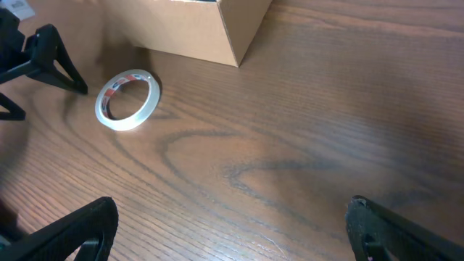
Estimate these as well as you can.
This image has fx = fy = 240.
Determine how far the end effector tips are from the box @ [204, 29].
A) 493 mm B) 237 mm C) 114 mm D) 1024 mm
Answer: B)
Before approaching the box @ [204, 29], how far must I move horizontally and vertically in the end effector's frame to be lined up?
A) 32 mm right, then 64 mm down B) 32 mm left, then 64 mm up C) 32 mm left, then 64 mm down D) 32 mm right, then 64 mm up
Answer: B)
